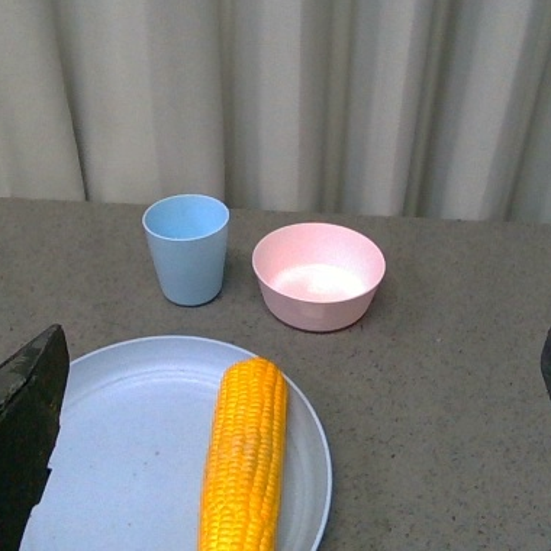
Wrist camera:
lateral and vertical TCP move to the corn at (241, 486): 0 inches left / 9 inches down
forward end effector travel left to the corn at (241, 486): 5 inches
